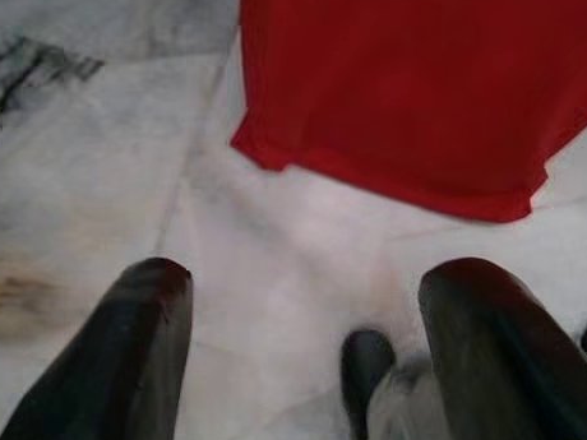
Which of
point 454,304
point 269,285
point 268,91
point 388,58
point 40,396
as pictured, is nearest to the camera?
point 40,396

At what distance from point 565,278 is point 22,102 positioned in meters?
0.717

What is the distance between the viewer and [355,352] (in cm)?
60.5

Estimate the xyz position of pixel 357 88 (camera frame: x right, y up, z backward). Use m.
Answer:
(0.059, 0.121, -0.489)

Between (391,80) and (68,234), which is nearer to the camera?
(391,80)

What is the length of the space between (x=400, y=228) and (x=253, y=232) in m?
0.179

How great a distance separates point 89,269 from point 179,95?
25.1cm

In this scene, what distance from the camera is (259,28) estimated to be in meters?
0.480

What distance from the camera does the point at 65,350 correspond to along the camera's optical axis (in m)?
0.066

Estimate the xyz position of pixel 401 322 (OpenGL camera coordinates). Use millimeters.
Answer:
(130, -124, -626)

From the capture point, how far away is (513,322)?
0.074 meters

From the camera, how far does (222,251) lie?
642 mm

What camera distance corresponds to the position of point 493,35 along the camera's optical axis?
407 mm

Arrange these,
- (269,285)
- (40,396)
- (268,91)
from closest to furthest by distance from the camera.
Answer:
(40,396) → (268,91) → (269,285)

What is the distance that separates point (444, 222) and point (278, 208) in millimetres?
201

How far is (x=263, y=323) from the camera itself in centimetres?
63.3

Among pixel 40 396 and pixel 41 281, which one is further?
pixel 41 281

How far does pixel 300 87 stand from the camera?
19.98 inches

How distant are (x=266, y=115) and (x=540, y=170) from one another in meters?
0.288

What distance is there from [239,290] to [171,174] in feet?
0.557

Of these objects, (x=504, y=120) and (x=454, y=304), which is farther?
(x=504, y=120)

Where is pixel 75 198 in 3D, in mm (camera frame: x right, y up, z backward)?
(-282, 28, -657)

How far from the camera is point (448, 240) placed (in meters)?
0.629
